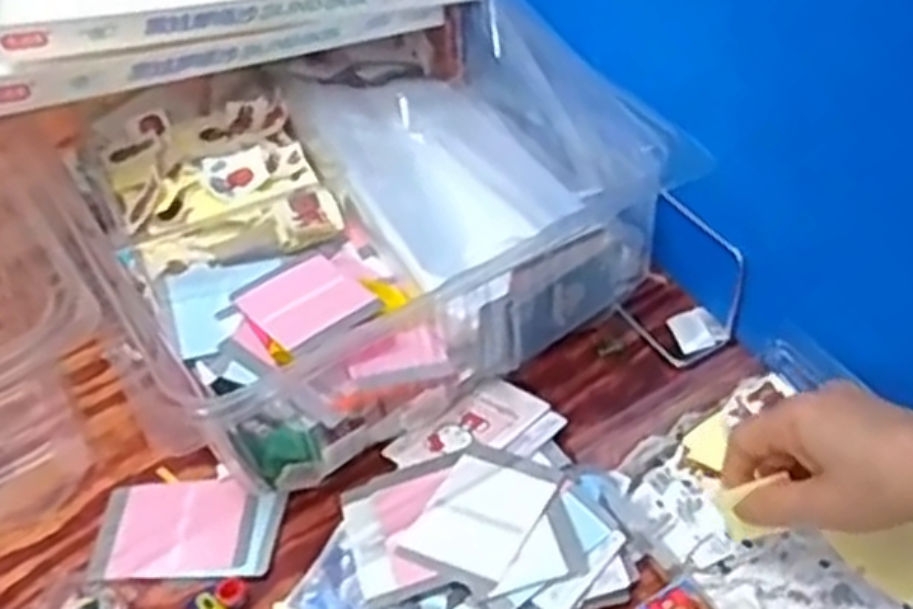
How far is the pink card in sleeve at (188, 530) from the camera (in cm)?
61.0
